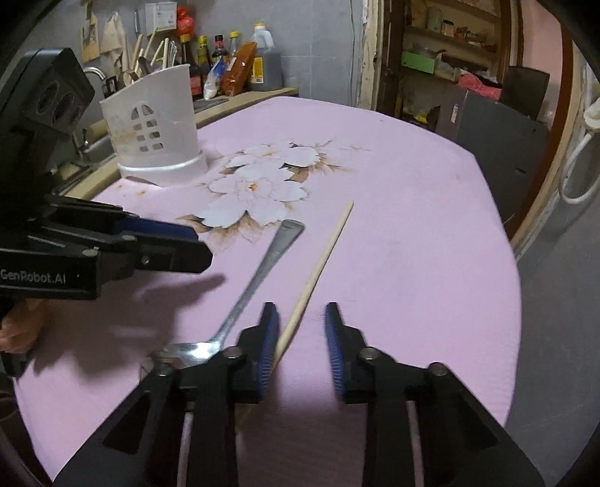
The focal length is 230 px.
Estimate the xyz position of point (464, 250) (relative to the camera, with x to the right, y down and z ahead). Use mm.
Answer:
(135, 0, 152)

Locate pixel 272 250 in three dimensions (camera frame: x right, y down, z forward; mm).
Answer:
(-17, 0, 158)

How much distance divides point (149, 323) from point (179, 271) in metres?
0.044

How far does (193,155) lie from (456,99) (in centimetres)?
115.2

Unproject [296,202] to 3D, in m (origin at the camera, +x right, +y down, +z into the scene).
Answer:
(-0.001, -0.041, 0.195)

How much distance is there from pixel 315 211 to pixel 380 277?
0.253ft

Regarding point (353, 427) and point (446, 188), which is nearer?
point (353, 427)

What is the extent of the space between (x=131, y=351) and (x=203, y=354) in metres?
0.051

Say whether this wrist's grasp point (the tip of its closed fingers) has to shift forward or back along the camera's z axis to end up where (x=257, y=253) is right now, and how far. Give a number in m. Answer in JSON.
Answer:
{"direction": "forward", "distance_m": 0.027}

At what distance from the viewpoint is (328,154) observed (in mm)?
256

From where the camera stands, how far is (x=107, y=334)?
10.7 cm

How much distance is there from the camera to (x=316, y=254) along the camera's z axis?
0.155 m

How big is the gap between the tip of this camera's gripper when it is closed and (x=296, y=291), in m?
0.014

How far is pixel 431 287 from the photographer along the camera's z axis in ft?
0.433

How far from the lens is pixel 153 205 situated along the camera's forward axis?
19.9 centimetres

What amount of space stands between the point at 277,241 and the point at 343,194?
81 millimetres

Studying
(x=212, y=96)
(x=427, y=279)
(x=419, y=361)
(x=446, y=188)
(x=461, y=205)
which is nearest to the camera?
(x=419, y=361)

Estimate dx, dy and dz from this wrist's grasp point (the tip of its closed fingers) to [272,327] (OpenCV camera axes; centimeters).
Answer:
(-1.3, -0.1, -2.6)

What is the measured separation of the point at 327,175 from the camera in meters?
0.224

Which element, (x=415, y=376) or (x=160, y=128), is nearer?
(x=415, y=376)

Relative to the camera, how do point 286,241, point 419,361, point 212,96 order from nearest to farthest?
1. point 419,361
2. point 286,241
3. point 212,96

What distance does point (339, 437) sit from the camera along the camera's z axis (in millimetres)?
79

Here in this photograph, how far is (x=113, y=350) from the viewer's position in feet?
0.329

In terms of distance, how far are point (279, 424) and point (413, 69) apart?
6.580ft

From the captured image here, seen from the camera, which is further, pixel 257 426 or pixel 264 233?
pixel 264 233

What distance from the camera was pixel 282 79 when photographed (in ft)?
2.067

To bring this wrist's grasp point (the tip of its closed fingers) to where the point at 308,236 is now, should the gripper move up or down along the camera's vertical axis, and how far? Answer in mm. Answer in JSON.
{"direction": "up", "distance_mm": 47}
